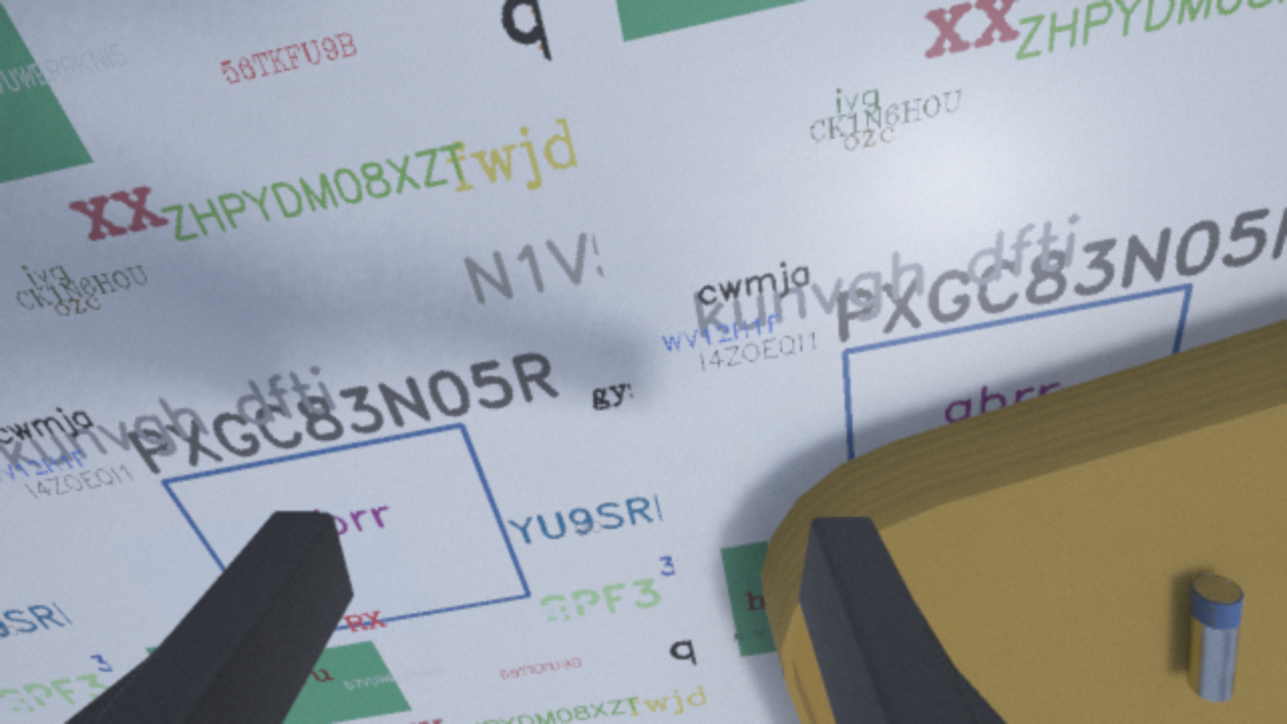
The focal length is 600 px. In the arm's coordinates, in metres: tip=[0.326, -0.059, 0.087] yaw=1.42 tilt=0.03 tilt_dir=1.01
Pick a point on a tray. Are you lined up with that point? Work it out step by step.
Tray: at (1082, 548)
Going straight down, the gripper lands at: (591, 395)
Error right in the picture ~ 0.133 m
Error up in the picture ~ -0.046 m
Picture right, in the arm's axes = (cos(yaw), sin(yaw)) = (cos(1.42), sin(1.42)) = (0.150, 0.989)
Picture up, in the arm's axes = (-sin(yaw), cos(yaw)) = (-0.989, 0.150)
Move = error right * picture right + error up * picture up = 0.133 * (0.150, 0.989) + (-0.046) * (-0.989, 0.150) = (0.065, 0.125) m
New position = tip + move = (0.326, -0.059) + (0.065, 0.125) = (0.391, 0.066) m
Distance to move = sqrt(0.065**2 + 0.125**2) = 0.141 m
Lined up (within 0.02 m)? 0.141 >= 0.02, so no
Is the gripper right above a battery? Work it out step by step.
Battery: at (1213, 636)
Going straight down, the gripper lands at: (591, 395)
Error right in the picture ~ 0.174 m
Error up in the picture ~ -0.071 m
Picture right, in the arm's axes = (cos(yaw), sin(yaw)) = (cos(1.42), sin(1.42)) = (0.150, 0.989)
Picture up, in the arm's axes = (-sin(yaw), cos(yaw)) = (-0.989, 0.150)
Move = error right * picture right + error up * picture up = 0.174 * (0.150, 0.989) + (-0.071) * (-0.989, 0.150) = (0.096, 0.161) m
New position = tip + move = (0.326, -0.059) + (0.096, 0.161) = (0.422, 0.102) m
Distance to move = sqrt(0.096**2 + 0.161**2) = 0.187 m
Lined up (within 0.02 m)? 0.187 >= 0.02, so no
